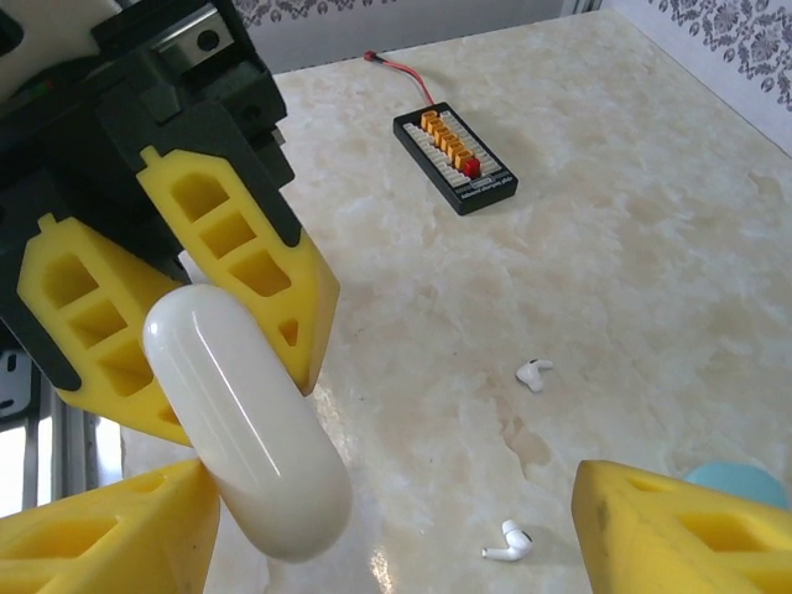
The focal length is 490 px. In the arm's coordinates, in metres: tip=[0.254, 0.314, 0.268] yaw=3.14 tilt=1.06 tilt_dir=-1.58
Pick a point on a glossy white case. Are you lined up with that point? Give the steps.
Glossy white case: at (254, 433)
Spot straight below the gripper: (392, 593)
Error right in the image ≈ -0.025 m
Error up in the image ≈ 0.006 m
Image right, in the arm's axes = (cos(yaw), sin(yaw)) = (cos(3.14), sin(3.14)) = (-1.000, 0.002)
Image up, in the arm's axes = (-sin(yaw), cos(yaw)) = (-0.002, -1.000)
Move = error right × image right + error up × image up = -0.025 × (-1.000, 0.002) + 0.006 × (-0.002, -1.000) = (0.025, -0.006) m
Target = tip + move = (0.254, 0.314) + (0.025, -0.006) = (0.279, 0.308) m
Distance to move = √(0.025² + (-0.006)²) = 0.026 m
Lined up (within 0.02 m)? 0.026 ≥ 0.02, so no
